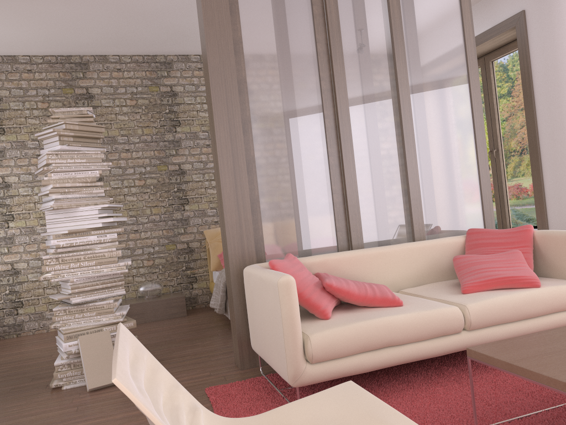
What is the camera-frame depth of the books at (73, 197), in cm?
385.3
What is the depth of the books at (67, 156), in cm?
383.2
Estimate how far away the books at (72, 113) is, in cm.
388.7
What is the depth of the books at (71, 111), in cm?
387.7
